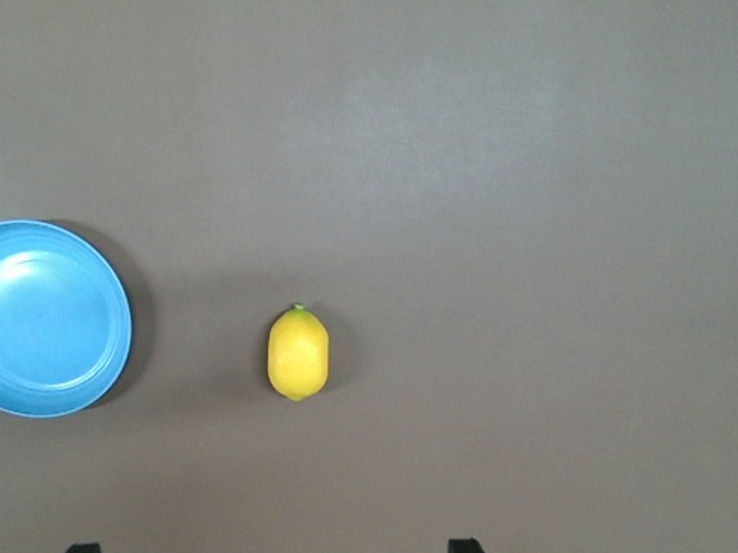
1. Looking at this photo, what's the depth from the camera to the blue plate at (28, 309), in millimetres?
590 millimetres.
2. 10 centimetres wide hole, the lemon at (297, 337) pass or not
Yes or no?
Yes.
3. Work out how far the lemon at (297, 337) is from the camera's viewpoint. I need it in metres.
0.545 metres.
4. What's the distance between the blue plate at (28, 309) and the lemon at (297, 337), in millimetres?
279 millimetres.
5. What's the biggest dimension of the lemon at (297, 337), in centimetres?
9.2 centimetres.
